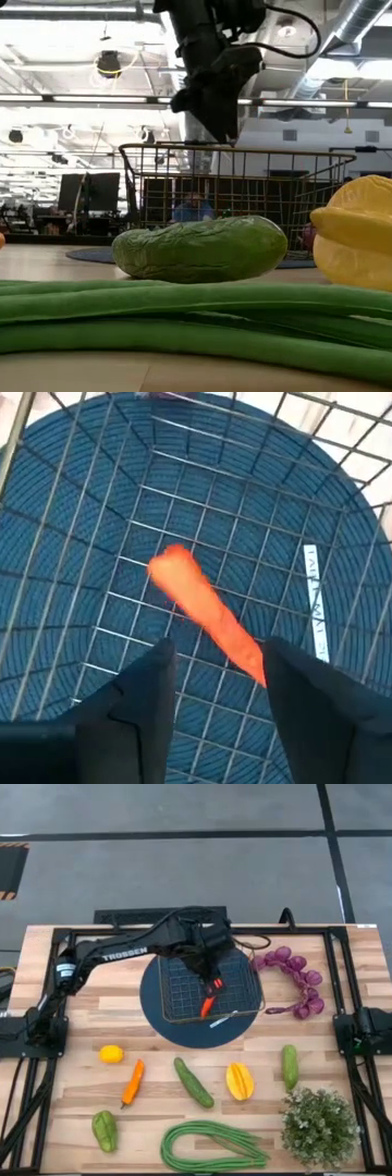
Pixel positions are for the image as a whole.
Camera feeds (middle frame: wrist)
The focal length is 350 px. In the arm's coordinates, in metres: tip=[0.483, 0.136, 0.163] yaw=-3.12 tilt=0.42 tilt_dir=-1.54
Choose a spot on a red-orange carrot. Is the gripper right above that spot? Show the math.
Red-orange carrot: at (206, 611)
Where the gripper would land: (203, 632)
Error right in the image ≈ 0.001 m
Error up in the image ≈ 0.014 m
Image right, in the arm's axes = (cos(yaw), sin(yaw)) = (cos(-3.12), sin(-3.12)) = (-1.000, -0.022)
Image up, in the arm's axes = (-sin(yaw), cos(yaw)) = (0.022, -1.000)
Move = error right * image right + error up * image up = 0.001 * (-1.000, -0.022) + 0.014 * (0.022, -1.000) = (-0.001, -0.014) m
New position = tip + move = (0.483, 0.136) + (-0.001, -0.014) = (0.482, 0.122) m
Distance to move = sqrt((-0.001)^2 + (-0.014)^2) = 0.014 m
Lined up (within 0.02 m)? 0.014 < 0.02, so yes
